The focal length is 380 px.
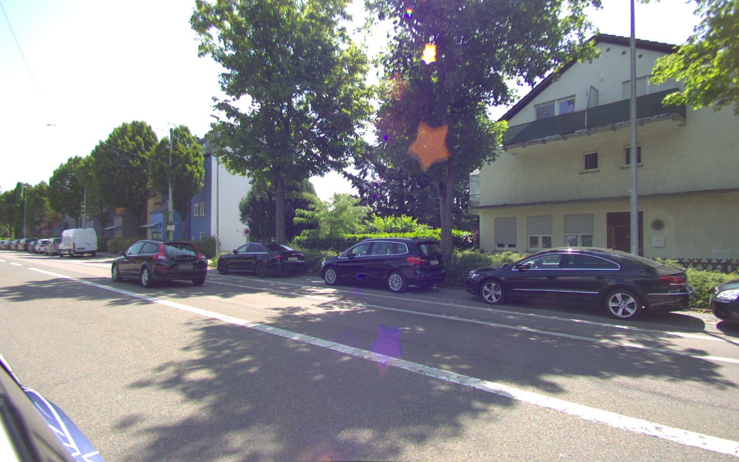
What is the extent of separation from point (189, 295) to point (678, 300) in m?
10.5

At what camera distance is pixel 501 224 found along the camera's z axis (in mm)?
20425

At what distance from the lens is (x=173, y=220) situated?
3660cm

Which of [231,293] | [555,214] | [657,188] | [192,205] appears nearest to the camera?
[231,293]

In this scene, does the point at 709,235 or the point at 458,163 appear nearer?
the point at 458,163

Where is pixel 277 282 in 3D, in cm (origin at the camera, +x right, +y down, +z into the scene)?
(-331, 196, 1479)

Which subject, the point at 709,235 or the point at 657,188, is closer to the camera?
the point at 709,235

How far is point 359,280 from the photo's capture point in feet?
41.3

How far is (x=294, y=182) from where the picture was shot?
916 inches

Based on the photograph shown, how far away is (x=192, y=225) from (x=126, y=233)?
12213 mm

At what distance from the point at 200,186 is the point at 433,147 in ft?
83.1

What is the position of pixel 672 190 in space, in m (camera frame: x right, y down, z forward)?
(12.02, -1.48, 14.93)

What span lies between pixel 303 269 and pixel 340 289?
4.43m

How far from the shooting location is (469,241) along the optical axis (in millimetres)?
20213

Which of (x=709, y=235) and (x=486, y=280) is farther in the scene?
(x=709, y=235)

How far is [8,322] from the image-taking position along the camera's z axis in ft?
21.6

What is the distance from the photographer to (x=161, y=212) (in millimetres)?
36014

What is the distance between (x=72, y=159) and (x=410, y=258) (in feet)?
200

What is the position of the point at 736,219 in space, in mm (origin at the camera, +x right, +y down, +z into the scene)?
(13176, -364, 13571)

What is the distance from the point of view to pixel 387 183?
3683 cm

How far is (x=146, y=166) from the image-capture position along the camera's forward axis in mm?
38463

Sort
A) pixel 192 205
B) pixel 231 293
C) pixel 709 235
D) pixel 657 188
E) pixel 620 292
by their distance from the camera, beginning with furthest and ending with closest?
pixel 192 205, pixel 657 188, pixel 709 235, pixel 231 293, pixel 620 292

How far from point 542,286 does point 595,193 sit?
1082cm
